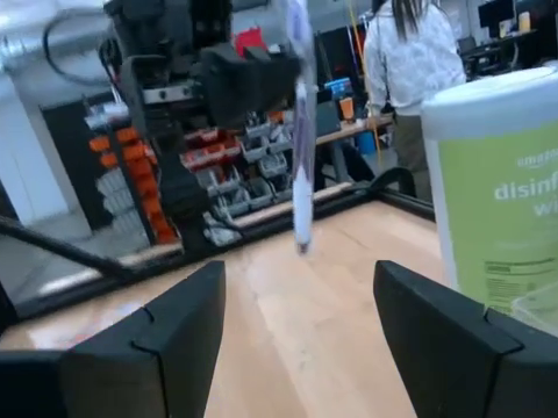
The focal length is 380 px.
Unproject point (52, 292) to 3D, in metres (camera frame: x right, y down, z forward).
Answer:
(-0.429, 0.158, 0.690)

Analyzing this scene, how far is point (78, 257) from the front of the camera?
2.117 feet

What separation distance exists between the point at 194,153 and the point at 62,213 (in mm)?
3086

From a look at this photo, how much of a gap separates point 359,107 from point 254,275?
234.4cm

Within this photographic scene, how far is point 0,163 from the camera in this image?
421.2 cm

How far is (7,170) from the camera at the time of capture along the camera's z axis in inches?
166.93

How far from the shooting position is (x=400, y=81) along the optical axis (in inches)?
85.11

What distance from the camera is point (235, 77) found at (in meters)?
0.287

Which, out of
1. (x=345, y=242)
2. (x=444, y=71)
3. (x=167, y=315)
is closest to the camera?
(x=167, y=315)

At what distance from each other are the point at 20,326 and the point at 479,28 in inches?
213.09

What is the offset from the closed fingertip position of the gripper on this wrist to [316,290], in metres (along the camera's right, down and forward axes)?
(0.043, 0.089, 0.387)

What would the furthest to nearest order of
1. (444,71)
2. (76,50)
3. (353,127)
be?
(76,50)
(353,127)
(444,71)

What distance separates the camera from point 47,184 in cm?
434.2

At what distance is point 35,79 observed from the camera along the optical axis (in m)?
4.175

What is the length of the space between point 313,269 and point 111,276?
383 millimetres

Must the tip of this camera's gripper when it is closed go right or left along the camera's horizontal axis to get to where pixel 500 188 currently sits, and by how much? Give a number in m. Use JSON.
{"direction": "right", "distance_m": 0.154}

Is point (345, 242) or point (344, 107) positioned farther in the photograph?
point (344, 107)

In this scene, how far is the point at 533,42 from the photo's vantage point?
4034mm

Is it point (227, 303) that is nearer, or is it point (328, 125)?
point (227, 303)

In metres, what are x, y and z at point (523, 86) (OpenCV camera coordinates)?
(0.169, -0.085, 0.265)

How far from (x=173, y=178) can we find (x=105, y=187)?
2.298 meters

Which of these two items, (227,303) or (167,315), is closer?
(167,315)

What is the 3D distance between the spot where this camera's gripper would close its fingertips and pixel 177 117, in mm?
218

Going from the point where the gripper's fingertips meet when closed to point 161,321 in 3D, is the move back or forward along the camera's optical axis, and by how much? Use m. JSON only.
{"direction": "back", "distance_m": 0.042}

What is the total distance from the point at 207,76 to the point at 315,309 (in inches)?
11.75

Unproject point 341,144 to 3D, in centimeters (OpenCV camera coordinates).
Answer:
(41.9, -43.9, 258.4)

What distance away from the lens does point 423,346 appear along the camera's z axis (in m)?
0.081
